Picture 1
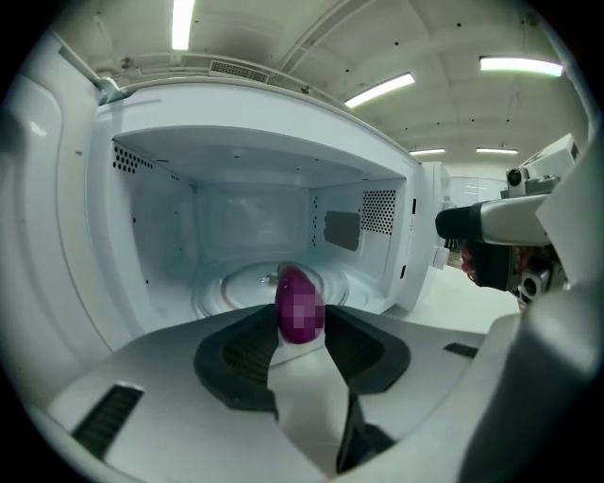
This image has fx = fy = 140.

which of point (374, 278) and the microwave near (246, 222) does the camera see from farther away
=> The microwave near (246, 222)
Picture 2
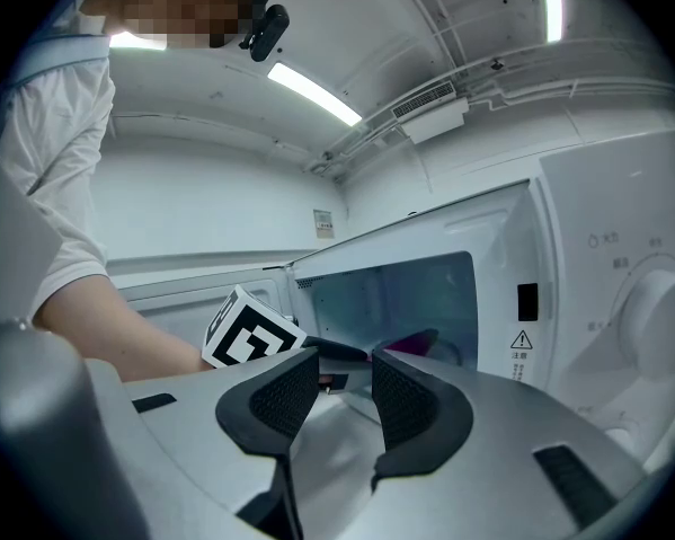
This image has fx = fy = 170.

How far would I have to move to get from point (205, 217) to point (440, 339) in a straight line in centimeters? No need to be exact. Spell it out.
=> Two hundred fifty-one centimetres
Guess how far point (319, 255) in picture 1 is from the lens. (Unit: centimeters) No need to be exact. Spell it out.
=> Thirty-six centimetres
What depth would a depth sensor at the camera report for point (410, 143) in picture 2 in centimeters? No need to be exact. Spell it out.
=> Two hundred forty-one centimetres
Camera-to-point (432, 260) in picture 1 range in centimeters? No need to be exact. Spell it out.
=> Eighteen centimetres
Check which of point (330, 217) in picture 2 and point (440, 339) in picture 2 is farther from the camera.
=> Point (330, 217) in picture 2
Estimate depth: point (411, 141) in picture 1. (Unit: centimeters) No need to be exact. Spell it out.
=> Three hundred fifty-six centimetres
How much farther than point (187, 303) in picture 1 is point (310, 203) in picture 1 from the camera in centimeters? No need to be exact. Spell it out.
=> Twenty-three centimetres
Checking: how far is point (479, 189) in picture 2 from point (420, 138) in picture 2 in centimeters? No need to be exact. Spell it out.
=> One hundred twenty centimetres
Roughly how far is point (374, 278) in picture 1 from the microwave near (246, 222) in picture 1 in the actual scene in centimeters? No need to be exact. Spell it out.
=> Thirty centimetres
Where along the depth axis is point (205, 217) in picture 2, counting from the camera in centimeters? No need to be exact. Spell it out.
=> One hundred seventy-nine centimetres
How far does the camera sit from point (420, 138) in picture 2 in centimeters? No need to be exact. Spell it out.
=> Two hundred five centimetres
